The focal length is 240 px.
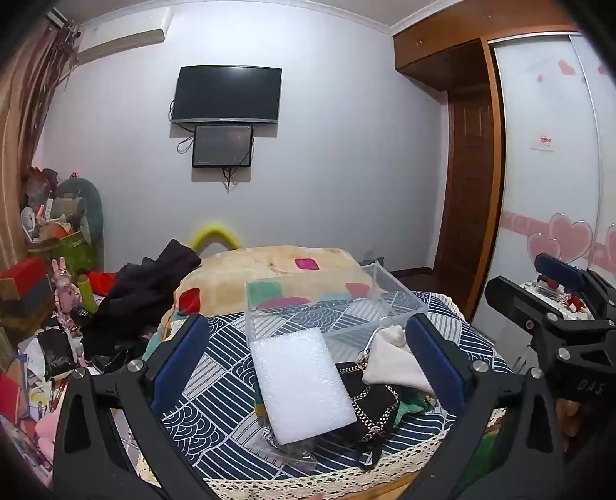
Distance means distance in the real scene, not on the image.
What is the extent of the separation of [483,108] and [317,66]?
1.535 meters

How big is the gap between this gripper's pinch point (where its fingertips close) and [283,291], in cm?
29.4

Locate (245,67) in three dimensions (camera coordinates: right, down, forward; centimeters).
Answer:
(-43.1, -123.8, 122.1)

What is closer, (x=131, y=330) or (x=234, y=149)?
(x=131, y=330)

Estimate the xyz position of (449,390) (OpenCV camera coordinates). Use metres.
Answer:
(0.052, 0.052, 0.063)

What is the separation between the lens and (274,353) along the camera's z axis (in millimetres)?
217

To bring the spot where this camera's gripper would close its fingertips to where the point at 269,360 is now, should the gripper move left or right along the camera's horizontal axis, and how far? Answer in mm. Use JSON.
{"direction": "left", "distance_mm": 38}

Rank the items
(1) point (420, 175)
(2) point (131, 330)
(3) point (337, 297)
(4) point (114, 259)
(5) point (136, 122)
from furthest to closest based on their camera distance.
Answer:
(1) point (420, 175) → (4) point (114, 259) → (5) point (136, 122) → (2) point (131, 330) → (3) point (337, 297)

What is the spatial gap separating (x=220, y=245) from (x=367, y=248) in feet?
4.024

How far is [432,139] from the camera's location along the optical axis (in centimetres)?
196.1

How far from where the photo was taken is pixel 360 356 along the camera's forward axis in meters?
0.267

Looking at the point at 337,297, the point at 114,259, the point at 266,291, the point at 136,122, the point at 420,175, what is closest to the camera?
the point at 266,291

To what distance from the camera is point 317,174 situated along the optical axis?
1.696m

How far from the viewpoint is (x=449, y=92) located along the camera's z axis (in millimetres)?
1764

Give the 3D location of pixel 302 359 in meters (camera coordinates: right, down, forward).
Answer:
(-0.006, 0.109, 0.214)

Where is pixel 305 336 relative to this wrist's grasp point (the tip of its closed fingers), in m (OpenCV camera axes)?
(-0.003, 0.056, 0.103)

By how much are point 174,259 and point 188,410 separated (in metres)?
0.741

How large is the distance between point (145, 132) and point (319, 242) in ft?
5.141

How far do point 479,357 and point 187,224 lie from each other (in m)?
1.679

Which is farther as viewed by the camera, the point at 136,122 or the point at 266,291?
the point at 136,122

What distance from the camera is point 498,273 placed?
1.062 meters

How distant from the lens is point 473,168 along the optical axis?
1.705 metres

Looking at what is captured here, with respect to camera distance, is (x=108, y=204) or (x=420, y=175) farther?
(x=420, y=175)

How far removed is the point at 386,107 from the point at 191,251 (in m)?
1.881

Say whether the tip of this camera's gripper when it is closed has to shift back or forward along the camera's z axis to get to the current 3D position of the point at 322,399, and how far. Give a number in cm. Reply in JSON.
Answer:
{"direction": "forward", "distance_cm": 5.6}

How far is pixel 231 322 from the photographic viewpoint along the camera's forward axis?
385 millimetres

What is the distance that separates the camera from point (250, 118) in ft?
4.467
